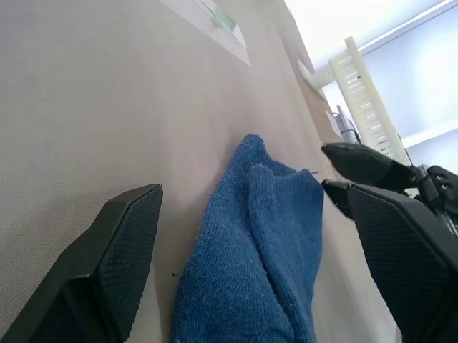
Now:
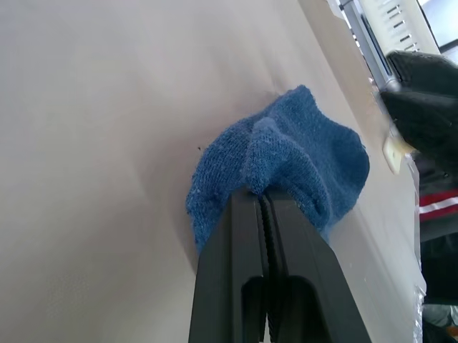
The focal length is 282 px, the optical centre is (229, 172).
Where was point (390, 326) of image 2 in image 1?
out of view
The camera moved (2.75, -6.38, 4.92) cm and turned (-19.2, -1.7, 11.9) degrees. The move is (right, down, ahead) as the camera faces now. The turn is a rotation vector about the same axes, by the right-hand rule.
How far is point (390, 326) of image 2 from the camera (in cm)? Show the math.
In image 1: out of view, so can't triangulate
Depth by eye ≈ 19.2 cm
